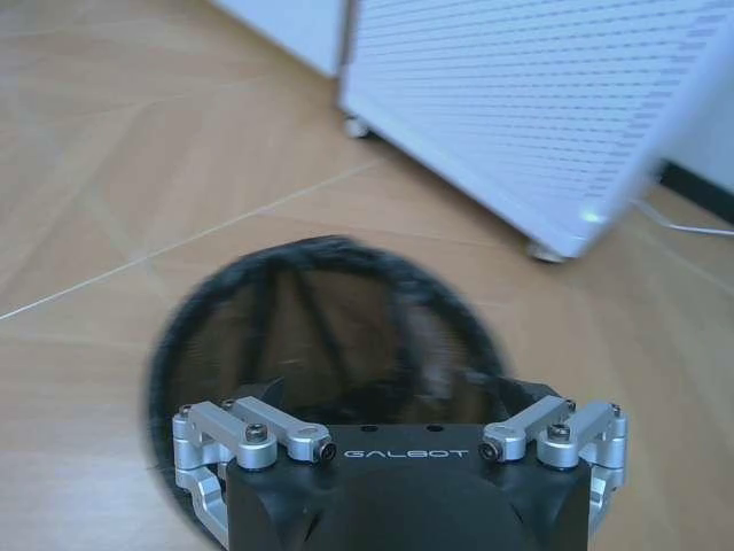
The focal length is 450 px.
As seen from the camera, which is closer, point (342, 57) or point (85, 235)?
point (85, 235)

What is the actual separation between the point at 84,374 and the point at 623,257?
895 mm

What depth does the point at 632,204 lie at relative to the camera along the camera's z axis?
976mm

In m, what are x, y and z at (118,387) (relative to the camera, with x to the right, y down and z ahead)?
(-0.296, 0.126, 0.534)

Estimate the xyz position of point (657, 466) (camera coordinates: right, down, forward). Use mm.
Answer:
(376, 241, 582)

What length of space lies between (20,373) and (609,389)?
768 millimetres

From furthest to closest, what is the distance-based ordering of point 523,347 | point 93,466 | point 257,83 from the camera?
point 257,83
point 523,347
point 93,466

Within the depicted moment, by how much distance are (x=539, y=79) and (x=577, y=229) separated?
0.748ft

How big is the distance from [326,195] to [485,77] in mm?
334

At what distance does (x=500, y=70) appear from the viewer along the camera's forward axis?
2.185 ft

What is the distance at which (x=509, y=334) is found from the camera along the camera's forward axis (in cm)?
68.4

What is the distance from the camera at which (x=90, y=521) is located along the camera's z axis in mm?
440

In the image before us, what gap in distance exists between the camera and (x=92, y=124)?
34.09 inches

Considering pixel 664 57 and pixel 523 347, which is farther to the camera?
pixel 523 347

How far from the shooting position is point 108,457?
0.482 meters

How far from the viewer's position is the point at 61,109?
884 millimetres

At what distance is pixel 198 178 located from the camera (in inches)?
31.89
